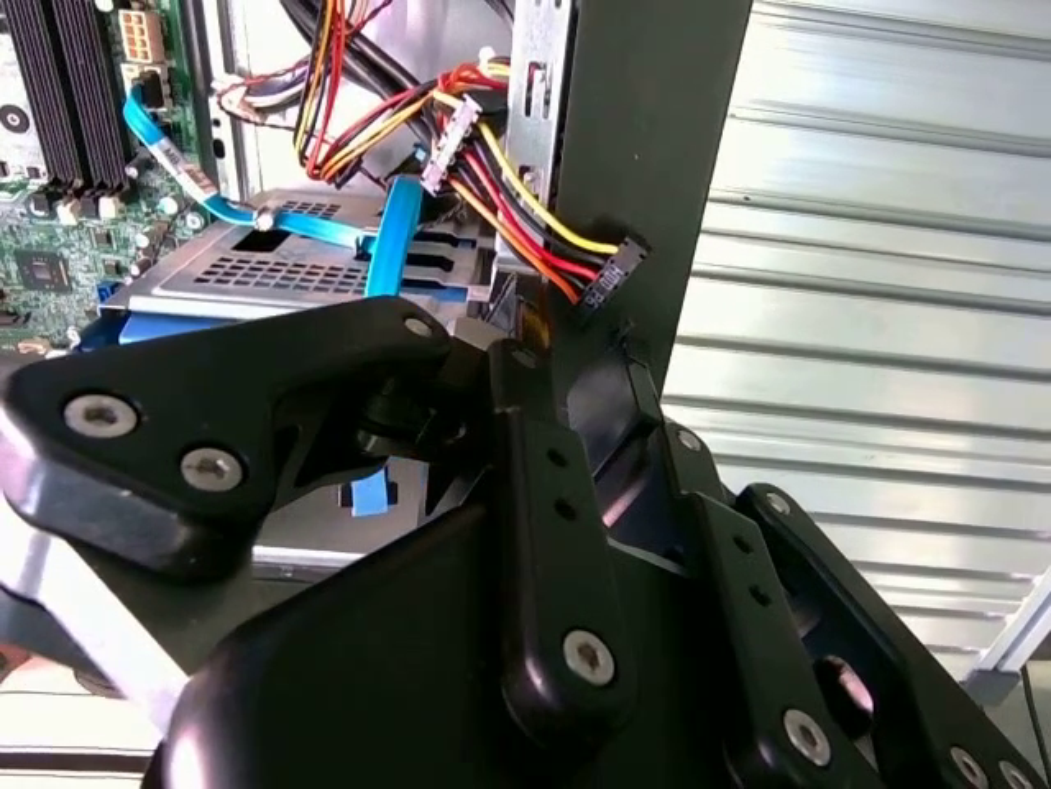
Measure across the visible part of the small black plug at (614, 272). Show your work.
Physical size ≈ 2.2 cm
Edge pixels: (578, 314), (641, 242)
Apparent size = √((641 − 578)² + (314 − 242)²) = 96 px
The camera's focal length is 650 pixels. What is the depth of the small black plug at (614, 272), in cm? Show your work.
Distance from the camera = focal length × physical size / apparent size = 650 × 2.2 / 96 = 14.9 cm
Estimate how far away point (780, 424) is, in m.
0.400
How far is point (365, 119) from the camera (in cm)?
24.4
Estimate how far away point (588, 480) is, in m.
0.092
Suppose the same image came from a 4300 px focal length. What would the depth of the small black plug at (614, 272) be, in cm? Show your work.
Distance from the camera = focal length × physical size / apparent size = 4300 × 2.2 / 96 = 98.5 cm
